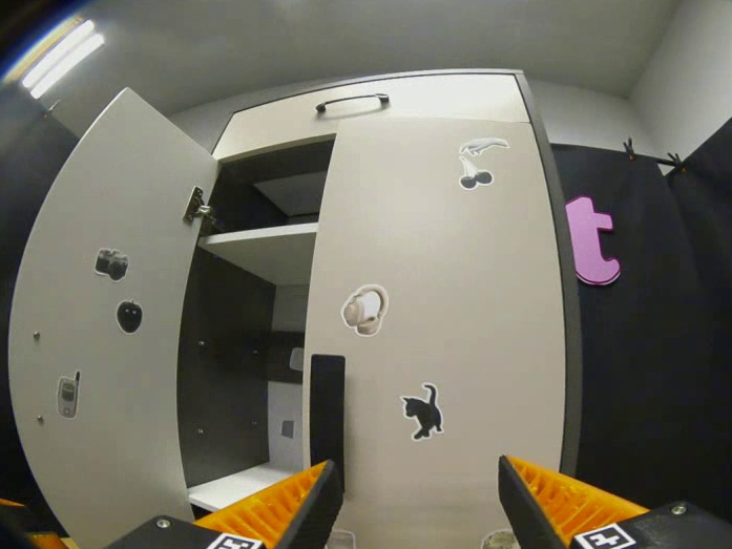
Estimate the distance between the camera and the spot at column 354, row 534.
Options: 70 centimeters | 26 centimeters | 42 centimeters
26 centimeters

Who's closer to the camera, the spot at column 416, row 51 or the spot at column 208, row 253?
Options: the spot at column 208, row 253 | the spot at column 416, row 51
the spot at column 208, row 253

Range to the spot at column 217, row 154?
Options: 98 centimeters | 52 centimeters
52 centimeters

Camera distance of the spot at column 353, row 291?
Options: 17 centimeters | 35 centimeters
35 centimeters

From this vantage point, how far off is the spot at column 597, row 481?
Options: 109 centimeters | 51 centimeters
51 centimeters

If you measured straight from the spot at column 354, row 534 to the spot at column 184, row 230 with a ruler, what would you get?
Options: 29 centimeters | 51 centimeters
51 centimeters

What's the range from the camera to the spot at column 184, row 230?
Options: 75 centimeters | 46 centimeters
46 centimeters

